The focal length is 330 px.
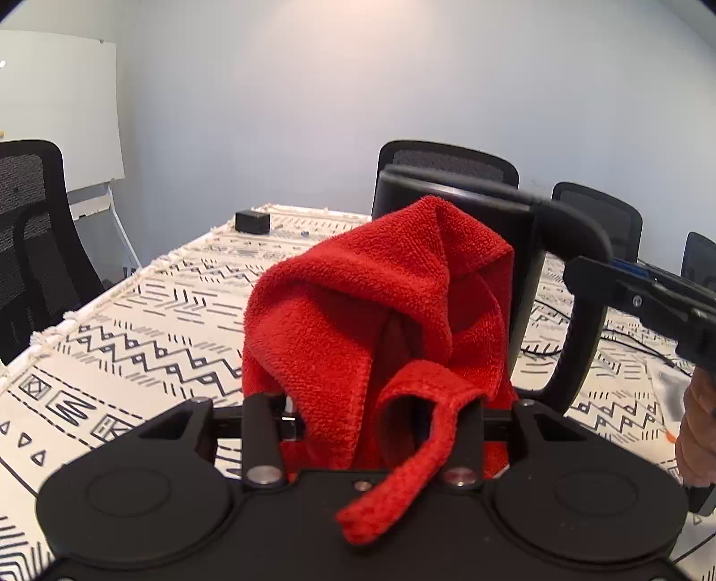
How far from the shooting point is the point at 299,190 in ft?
5.677

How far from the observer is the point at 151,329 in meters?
0.314

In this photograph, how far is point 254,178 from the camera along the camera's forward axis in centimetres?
170.2

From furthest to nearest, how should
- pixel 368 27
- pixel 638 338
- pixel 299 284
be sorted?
pixel 368 27
pixel 638 338
pixel 299 284

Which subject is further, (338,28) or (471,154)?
(338,28)

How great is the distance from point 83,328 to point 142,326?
0.080 metres

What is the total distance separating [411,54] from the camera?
4.564 ft

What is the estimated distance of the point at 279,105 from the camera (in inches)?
60.62

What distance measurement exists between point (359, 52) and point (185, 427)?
1862 mm

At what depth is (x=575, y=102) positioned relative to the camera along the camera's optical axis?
1366 millimetres

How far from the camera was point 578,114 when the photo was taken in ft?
4.562

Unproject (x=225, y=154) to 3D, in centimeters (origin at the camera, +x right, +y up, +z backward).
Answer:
(-77.0, 80.4, -164.3)

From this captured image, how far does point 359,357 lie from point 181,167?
205.2 cm

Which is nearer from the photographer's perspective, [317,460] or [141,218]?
[317,460]

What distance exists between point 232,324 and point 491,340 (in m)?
0.298

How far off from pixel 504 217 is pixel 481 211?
0.012 m

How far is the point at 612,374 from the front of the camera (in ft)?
1.031

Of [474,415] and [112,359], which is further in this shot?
[112,359]

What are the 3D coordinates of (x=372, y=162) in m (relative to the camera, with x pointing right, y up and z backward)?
(0.042, 0.714, -1.655)

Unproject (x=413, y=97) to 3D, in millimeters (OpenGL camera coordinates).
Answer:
(249, 1031, -1493)

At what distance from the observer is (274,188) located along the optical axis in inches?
67.91

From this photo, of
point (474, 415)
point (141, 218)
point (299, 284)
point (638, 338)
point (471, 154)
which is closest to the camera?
point (474, 415)

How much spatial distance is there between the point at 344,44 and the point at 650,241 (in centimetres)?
218.7
